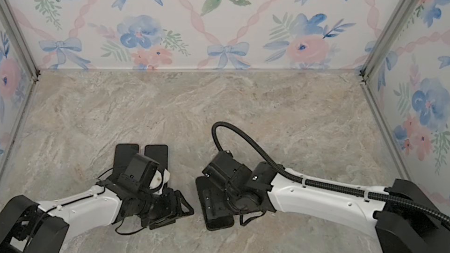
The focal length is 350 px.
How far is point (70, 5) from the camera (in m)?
1.066
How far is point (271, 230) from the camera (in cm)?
88.6
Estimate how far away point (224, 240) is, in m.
0.869
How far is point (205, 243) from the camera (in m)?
0.866
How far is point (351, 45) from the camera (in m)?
1.187
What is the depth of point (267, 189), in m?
0.600
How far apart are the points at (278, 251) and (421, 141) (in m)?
0.538
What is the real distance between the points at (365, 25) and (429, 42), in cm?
19.6
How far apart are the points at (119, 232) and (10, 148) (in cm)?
53.8
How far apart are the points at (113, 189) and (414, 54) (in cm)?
95.5
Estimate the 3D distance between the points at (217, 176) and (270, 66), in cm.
68.6
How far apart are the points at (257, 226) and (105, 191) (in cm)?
44.1
